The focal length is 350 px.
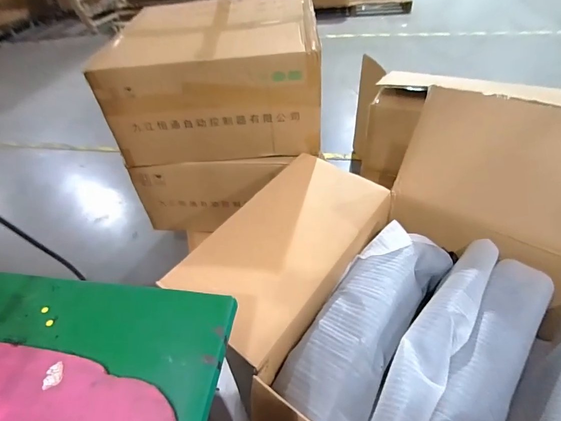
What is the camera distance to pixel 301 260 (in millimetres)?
731

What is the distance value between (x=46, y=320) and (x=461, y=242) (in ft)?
2.670

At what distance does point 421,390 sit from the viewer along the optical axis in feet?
1.909

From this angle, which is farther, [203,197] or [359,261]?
[203,197]

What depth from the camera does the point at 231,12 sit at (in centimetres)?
105.0

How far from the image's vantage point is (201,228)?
114.0 cm

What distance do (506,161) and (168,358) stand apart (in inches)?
29.80

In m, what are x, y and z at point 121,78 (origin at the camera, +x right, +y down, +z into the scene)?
(-0.357, -0.296, 0.780)

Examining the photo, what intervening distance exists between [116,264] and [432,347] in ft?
4.179

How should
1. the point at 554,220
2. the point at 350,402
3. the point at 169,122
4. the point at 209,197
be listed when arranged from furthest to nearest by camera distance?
the point at 209,197
the point at 169,122
the point at 554,220
the point at 350,402

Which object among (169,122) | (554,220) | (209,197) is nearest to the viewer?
(554,220)

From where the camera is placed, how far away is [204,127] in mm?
883

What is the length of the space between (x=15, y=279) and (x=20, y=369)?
0.457 ft

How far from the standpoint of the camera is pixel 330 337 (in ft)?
2.130

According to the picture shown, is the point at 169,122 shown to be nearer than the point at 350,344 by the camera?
No

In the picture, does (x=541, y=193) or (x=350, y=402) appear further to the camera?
(x=541, y=193)

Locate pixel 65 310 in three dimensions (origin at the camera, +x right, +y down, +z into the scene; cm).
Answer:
(-23.9, 11.1, 38.9)

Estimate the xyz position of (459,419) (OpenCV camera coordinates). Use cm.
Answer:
(27.0, 31.6, 55.0)

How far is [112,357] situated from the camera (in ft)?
1.135

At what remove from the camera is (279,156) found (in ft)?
3.133

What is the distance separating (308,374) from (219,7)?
3.485 feet

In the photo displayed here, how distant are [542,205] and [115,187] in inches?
81.12

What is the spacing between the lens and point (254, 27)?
0.923m
